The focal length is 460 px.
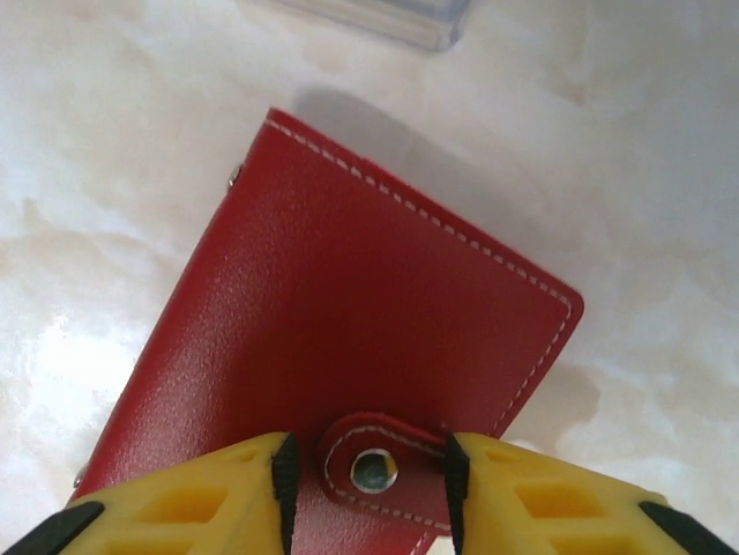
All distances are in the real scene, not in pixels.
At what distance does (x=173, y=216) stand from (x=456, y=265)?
63 mm

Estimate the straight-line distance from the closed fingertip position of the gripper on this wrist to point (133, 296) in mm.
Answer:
64

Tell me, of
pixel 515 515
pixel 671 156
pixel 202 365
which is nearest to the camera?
pixel 515 515

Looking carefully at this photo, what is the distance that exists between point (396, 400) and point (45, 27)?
10.5 centimetres

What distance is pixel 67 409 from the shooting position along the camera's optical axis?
0.107m

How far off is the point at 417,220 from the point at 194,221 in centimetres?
5.1

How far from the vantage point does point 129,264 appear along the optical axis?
0.102 m

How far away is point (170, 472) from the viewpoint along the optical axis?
7.3 cm

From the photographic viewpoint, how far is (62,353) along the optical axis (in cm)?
10.5

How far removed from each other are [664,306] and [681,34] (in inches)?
2.55

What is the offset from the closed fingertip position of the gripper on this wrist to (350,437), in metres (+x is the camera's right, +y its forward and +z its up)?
(-0.004, -0.005, 0.005)

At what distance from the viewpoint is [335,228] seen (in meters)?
0.085

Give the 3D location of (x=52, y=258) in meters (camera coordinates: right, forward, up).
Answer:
(-0.071, 0.101, 0.005)

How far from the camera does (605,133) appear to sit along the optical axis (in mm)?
106

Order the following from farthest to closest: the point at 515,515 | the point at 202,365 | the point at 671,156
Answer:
1. the point at 671,156
2. the point at 202,365
3. the point at 515,515

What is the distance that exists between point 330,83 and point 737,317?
11.9 cm

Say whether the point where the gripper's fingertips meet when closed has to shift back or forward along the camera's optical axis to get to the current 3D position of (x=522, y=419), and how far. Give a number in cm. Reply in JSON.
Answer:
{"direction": "forward", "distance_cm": 2.5}

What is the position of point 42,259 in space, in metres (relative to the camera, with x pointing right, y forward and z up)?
(-0.073, 0.100, 0.005)

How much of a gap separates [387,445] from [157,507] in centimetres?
4.2

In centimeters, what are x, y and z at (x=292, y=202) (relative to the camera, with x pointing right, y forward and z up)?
(-1.4, 8.4, 1.5)

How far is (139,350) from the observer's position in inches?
4.18

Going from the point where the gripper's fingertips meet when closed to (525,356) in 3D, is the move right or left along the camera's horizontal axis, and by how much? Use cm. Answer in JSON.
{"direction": "right", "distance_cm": 3.2}

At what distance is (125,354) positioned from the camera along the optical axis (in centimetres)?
10.6

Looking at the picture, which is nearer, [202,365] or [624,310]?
[202,365]

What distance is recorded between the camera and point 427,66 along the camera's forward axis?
0.328ft

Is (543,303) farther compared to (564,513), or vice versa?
(543,303)

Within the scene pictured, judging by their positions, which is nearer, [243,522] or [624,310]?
[243,522]
